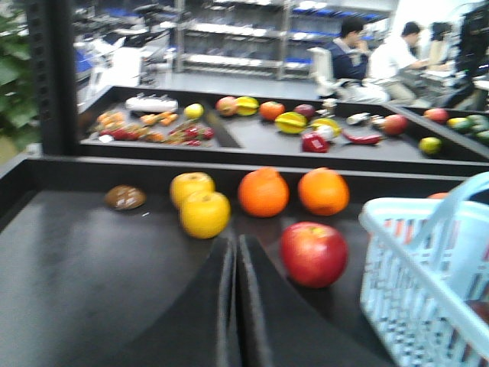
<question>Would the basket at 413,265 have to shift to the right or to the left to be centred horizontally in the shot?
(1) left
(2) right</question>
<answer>1</answer>
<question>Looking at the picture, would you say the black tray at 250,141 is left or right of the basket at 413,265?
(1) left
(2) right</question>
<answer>1</answer>
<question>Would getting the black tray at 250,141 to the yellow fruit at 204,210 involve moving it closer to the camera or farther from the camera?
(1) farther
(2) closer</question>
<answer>2</answer>
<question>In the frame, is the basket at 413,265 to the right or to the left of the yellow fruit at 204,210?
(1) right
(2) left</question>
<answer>1</answer>
